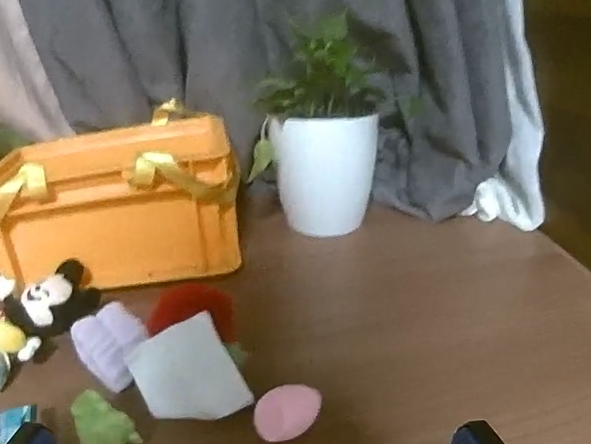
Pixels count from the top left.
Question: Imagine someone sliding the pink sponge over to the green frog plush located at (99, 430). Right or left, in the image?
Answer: left

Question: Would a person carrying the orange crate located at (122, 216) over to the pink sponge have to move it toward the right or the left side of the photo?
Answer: right

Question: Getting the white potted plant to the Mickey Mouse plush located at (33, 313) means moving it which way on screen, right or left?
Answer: left

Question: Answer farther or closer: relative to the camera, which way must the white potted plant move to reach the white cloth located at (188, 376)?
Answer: closer

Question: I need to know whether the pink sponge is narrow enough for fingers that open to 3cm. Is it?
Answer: No.

